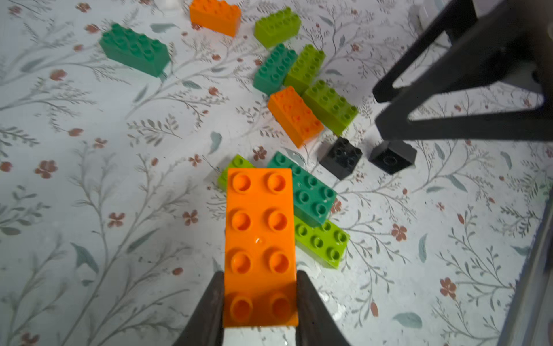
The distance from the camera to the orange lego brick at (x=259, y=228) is 8.1cm.
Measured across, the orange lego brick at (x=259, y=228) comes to 2.9cm.
